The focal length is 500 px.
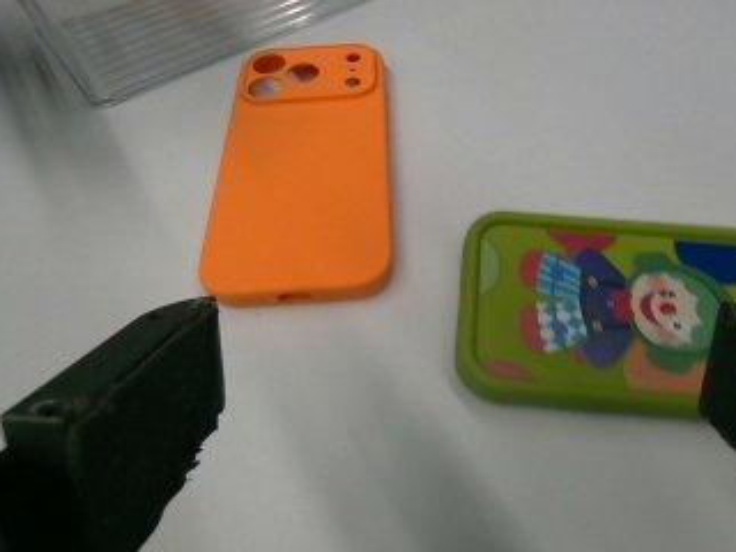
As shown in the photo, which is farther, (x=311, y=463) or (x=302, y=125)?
(x=302, y=125)

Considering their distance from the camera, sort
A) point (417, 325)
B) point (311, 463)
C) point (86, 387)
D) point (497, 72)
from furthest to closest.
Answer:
1. point (497, 72)
2. point (417, 325)
3. point (311, 463)
4. point (86, 387)

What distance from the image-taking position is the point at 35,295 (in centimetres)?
21.4

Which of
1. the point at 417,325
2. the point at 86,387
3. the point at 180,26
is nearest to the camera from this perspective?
the point at 86,387

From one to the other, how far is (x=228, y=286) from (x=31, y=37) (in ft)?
0.82

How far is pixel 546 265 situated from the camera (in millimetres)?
181

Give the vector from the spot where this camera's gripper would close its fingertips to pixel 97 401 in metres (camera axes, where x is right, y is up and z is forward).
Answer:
(-0.051, -0.008, -0.049)

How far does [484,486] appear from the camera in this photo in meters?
0.15

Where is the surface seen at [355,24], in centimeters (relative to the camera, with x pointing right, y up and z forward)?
(-0.7, 15.1, 30.0)

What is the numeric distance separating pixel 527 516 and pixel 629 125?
0.615 feet

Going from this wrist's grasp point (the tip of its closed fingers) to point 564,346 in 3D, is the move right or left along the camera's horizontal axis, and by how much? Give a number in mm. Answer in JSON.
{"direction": "right", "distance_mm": 48}

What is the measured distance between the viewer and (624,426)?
0.521 feet

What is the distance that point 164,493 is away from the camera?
0.07 m

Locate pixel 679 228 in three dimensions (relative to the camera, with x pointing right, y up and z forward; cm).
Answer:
(12.1, 1.8, 18.4)

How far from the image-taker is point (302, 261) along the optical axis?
196 millimetres

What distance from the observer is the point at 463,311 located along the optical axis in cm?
17.5

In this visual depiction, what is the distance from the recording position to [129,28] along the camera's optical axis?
31.9 cm

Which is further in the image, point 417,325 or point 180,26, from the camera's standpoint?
point 180,26

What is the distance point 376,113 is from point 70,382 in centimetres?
19.7

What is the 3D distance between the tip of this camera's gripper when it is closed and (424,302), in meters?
0.08

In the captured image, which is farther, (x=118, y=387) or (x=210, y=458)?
(x=210, y=458)

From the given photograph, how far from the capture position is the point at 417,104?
255mm

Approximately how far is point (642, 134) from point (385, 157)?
126 mm

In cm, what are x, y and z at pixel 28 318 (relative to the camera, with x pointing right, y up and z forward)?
(-13.3, -1.7, 20.9)

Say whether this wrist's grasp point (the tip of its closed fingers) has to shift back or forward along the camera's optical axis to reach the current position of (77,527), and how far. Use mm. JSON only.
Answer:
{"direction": "back", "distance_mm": 53}

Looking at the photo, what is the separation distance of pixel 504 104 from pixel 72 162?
21.6 cm

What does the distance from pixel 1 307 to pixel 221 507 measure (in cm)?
12.9
